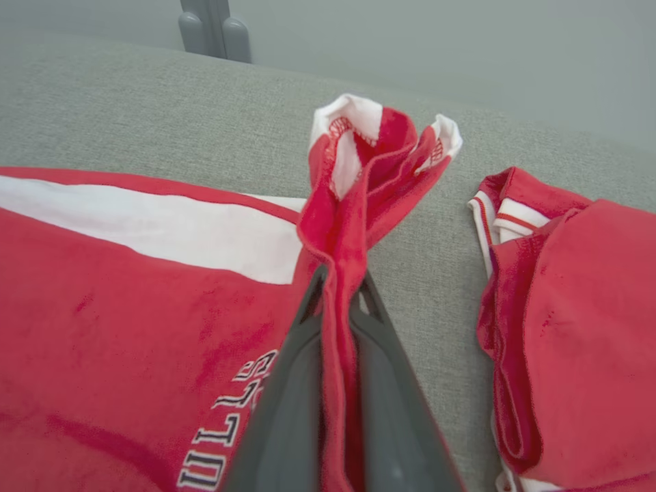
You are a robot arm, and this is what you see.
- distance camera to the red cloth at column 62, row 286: 14.7 centimeters
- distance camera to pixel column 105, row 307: 14.5 centimeters
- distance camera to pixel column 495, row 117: 28.1 centimeters
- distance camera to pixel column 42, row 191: 17.3 centimeters
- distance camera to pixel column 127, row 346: 13.8 centimeters
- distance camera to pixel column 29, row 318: 13.9 centimeters
